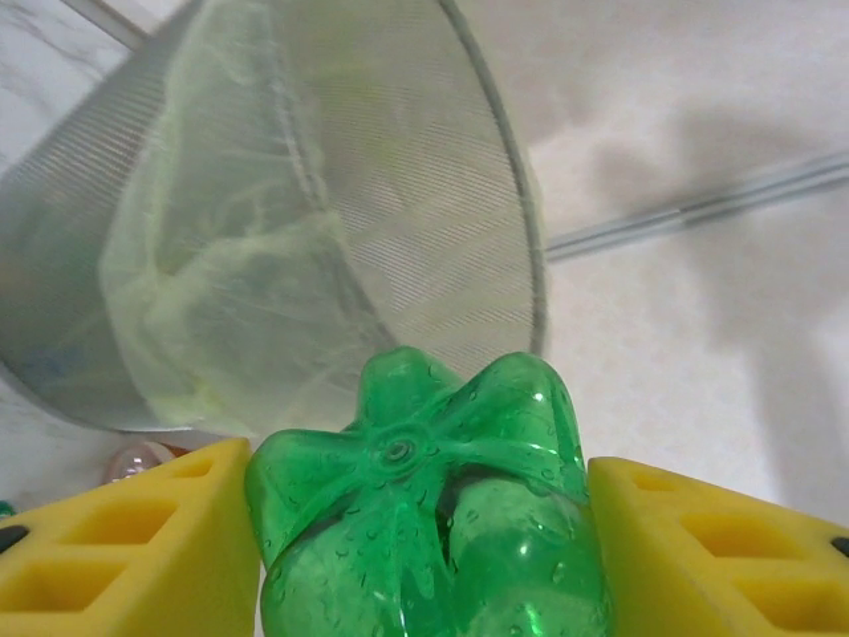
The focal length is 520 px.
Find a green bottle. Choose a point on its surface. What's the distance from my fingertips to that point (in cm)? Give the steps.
Where the fingertips would meet: at (428, 478), depth ~ 9.5 cm
Green bottle: at (429, 520), depth ~ 7.3 cm
Ahead = object depth - fingertip depth = 7.3 - 9.5 = -2.2 cm
Right of the fingertips ~ 0.0 cm
Down from the fingertips ~ -0.1 cm
Distance = sqrt(ahead**2 + right**2 + down**2) = sqrt((-2.2)**2 + 0.0**2 + (-0.1)**2) = 2.2 cm
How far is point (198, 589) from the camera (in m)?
0.066
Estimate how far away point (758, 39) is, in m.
0.501
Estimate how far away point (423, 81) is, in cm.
35.4
